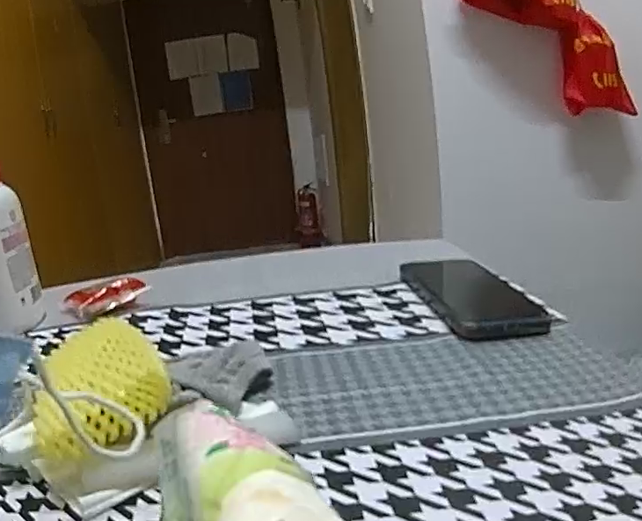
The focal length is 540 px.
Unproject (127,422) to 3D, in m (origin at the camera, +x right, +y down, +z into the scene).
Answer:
(-0.085, 0.070, 0.219)

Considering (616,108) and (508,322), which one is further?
(616,108)

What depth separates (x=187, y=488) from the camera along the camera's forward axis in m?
0.104

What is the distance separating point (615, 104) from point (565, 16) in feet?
0.889

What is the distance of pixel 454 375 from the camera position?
0.316 metres

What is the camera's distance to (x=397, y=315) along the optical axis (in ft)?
1.379

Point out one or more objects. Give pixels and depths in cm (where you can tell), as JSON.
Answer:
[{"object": "yellow foam net sleeve", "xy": [101, 379]}, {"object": "white pump bottle", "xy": [2, 248], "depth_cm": 43.3}, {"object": "dark phone", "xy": [479, 300], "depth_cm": 40.6}, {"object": "black-and-white houndstooth cloth", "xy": [536, 476], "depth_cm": 21.6}, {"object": "red packet", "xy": [105, 293], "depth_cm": 46.7}]

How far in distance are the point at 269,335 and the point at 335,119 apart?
2604mm

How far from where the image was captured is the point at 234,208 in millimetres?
4002

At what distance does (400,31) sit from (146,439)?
5.046 ft

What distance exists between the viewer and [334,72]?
2.771m

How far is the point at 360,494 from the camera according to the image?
0.700ft

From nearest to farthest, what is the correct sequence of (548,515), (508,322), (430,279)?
(548,515) → (508,322) → (430,279)

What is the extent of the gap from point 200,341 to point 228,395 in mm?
119

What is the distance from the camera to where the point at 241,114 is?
3.860 metres

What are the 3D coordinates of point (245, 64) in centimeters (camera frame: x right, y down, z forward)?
(-48.7, -146.8, 377.9)

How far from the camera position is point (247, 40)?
12.259 feet

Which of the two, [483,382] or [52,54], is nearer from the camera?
[483,382]
